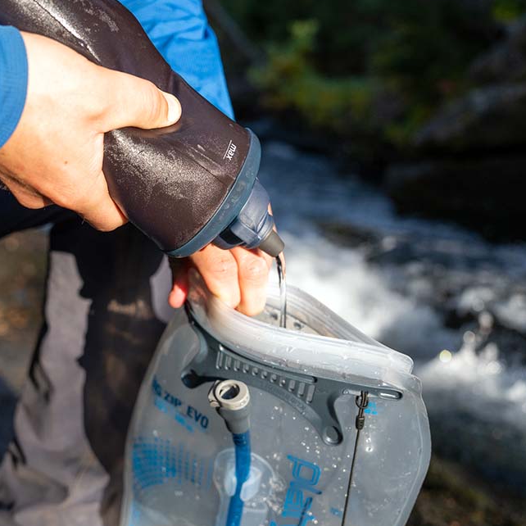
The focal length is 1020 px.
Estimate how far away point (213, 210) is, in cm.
70.9
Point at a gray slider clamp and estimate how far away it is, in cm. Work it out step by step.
Location: (276, 382)
Edges: (194, 356), (401, 397)
Size in the image = √((401 − 194)² + (397 − 356)²) = 211 px
Real size ≈ 15.5 cm
Distance from the camera = focal length × real size ÷ size in the image = 1020 × 15.5 ÷ 211 = 74.9 cm
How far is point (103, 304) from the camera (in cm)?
91.2
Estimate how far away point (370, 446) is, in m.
0.737
